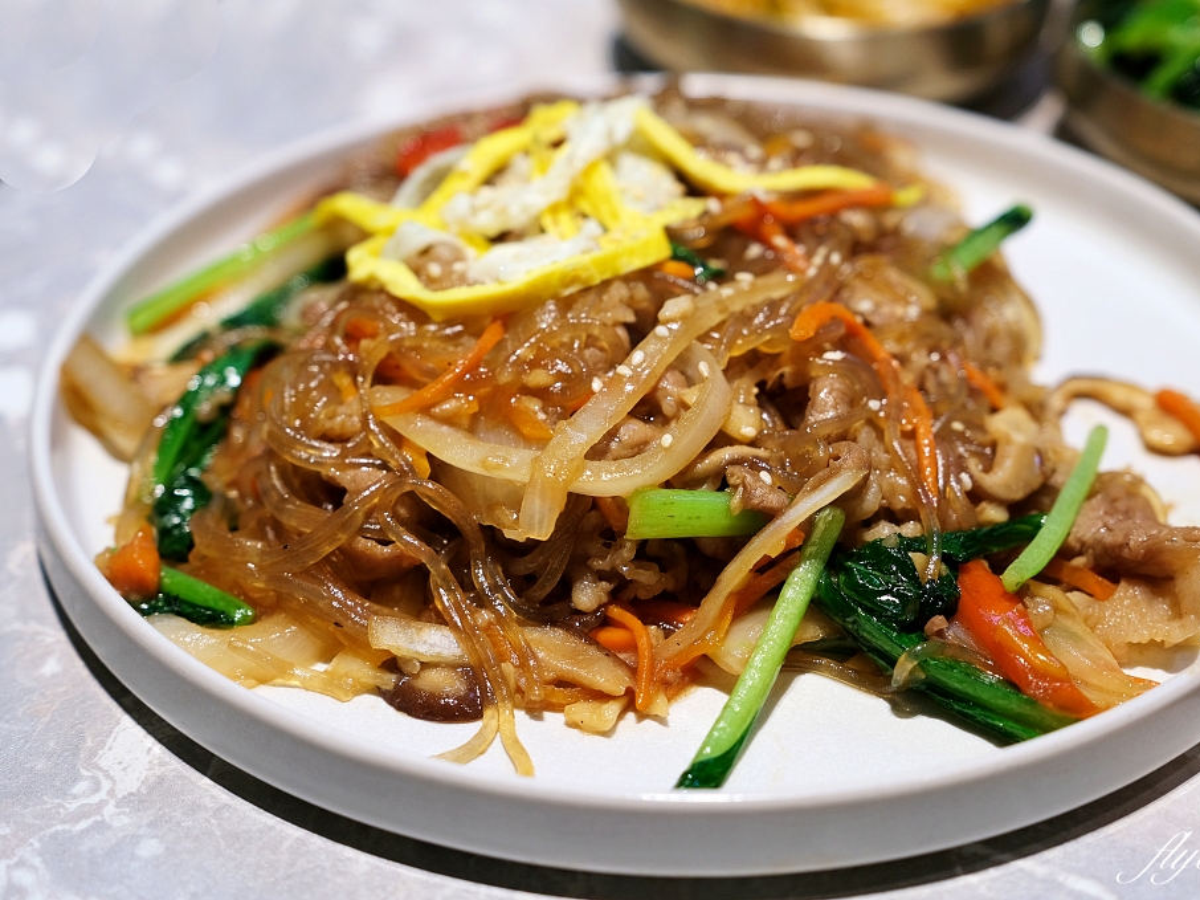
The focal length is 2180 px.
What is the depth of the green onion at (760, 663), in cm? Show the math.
Opposite edges: (843, 511), (698, 788)
Real size ≈ 5.3 cm
Apparent size = √((843 − 698)² + (788 − 511)²) = 313 px
Distance from the camera = focal length × real size ÷ apparent size = 2180 × 5.3 ÷ 313 = 36.9 cm
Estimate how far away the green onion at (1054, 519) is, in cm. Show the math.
Opposite edges: (1106, 430), (1007, 591)
Real size ≈ 3.4 cm
Apparent size = √((1106 − 1007)² + (591 − 430)²) = 189 px
Distance from the camera = focal length × real size ÷ apparent size = 2180 × 3.4 ÷ 189 = 39.2 cm
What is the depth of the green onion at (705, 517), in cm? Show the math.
Opposite edges: (628, 520), (768, 516)
Real size ≈ 2.5 cm
Apparent size = √((768 − 628)² + (520 − 516)²) = 140 px
Distance from the camera = focal length × real size ÷ apparent size = 2180 × 2.5 ÷ 140 = 38.9 cm
